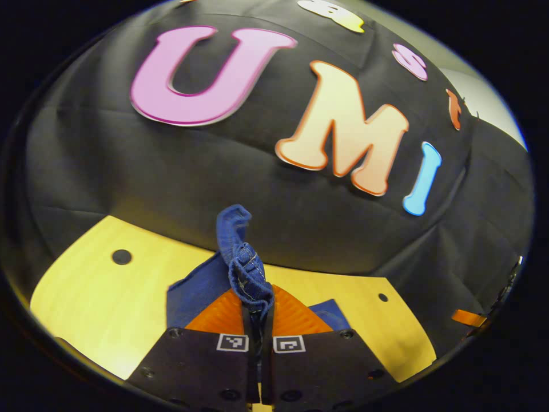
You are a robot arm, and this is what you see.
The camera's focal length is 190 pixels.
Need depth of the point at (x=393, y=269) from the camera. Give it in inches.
23.8 in
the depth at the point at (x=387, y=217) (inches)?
18.3 in
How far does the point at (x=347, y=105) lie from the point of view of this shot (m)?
0.311 m
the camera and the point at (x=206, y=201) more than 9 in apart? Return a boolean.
true
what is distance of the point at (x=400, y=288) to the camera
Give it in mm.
603 mm
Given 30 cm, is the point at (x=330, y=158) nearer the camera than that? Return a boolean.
false
